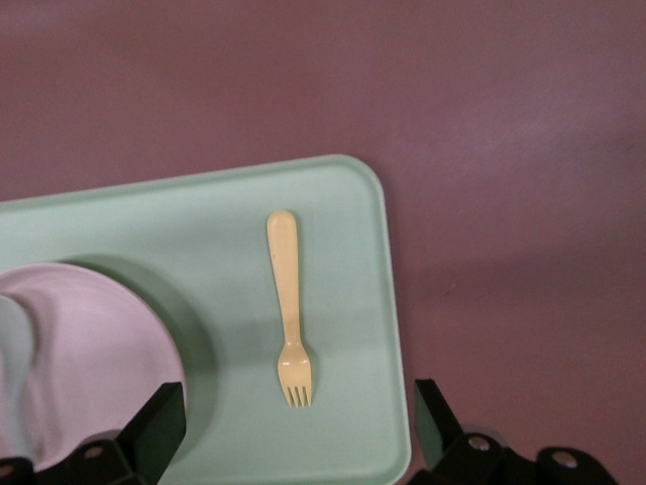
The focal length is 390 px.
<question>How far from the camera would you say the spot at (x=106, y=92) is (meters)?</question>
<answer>0.292 m</answer>
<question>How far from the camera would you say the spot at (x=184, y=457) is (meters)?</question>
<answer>0.329 m</answer>
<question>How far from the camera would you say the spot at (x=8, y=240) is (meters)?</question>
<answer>0.314 m</answer>
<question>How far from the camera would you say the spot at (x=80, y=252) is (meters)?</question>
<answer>0.310 m</answer>
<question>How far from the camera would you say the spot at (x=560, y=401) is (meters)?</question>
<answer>0.300 m</answer>
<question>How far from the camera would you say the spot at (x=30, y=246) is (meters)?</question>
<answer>0.313 m</answer>
